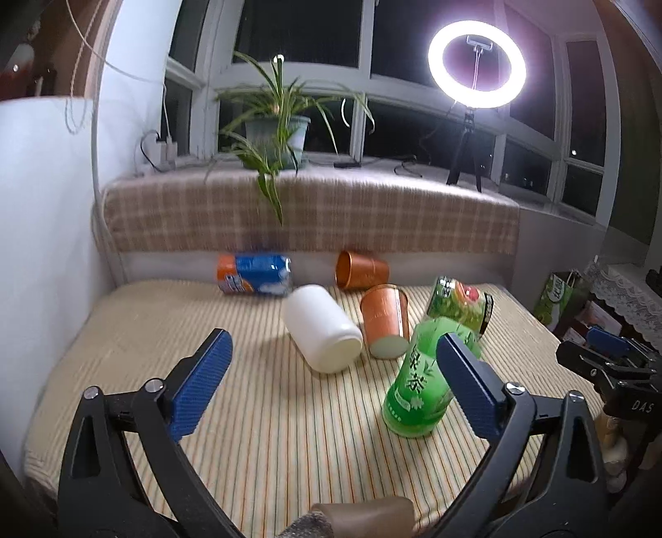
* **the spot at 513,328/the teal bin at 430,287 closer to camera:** can't see any teal bin
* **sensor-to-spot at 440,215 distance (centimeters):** 47.1
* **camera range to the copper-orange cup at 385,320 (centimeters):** 31.0
